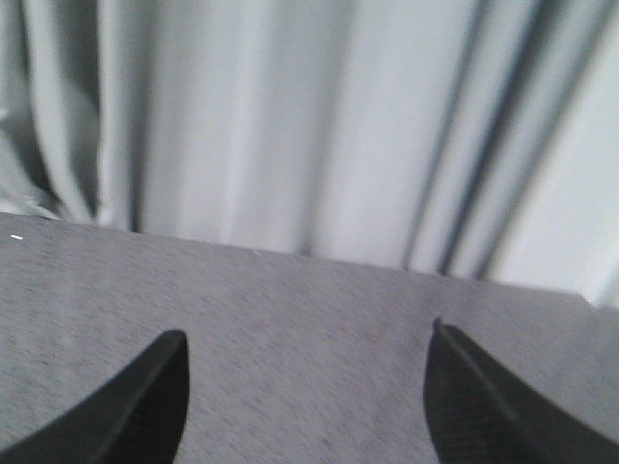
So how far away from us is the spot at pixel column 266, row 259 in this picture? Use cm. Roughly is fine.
64
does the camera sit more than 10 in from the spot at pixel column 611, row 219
yes
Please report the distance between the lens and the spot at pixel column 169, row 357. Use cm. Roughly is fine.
10
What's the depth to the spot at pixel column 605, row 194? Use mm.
598
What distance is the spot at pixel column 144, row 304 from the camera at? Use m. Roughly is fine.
0.54
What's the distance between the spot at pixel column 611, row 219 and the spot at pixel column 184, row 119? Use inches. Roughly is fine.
20
